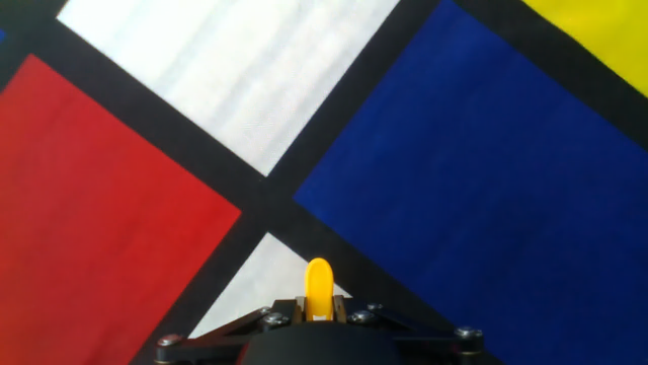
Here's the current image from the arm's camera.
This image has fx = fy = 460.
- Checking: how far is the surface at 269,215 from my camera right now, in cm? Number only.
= 29
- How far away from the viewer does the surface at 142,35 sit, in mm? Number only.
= 288
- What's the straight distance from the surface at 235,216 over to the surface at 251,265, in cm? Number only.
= 3
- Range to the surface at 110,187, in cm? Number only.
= 29
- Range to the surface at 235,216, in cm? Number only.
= 29
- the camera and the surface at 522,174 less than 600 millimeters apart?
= yep
